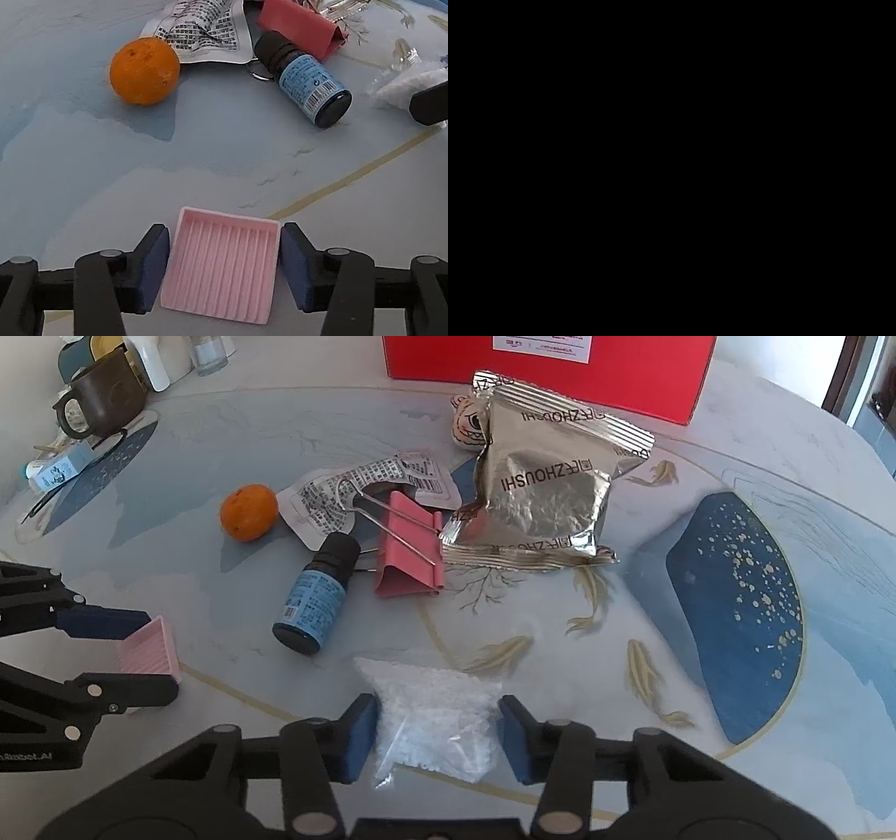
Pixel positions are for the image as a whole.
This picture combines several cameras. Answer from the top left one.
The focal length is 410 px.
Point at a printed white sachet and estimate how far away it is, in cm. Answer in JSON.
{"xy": [204, 27], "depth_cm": 23.7}
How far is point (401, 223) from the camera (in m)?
0.174
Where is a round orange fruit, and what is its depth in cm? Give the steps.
Position in the image: (145, 71)
Edge pixels: (119, 96), (170, 46)
Span in pixels = √((170 - 119)² + (96 - 46)²) = 71 px
Physical span ≈ 3.6 cm
Distance = focal length · physical span / span in pixels = 410 · 3.6 / 71 = 20.8 cm
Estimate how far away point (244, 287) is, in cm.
14.6
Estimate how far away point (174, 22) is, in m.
0.242
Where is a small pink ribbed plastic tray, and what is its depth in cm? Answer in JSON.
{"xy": [220, 273], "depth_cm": 14.8}
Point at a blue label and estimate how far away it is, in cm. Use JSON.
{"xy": [305, 81], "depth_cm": 20.0}
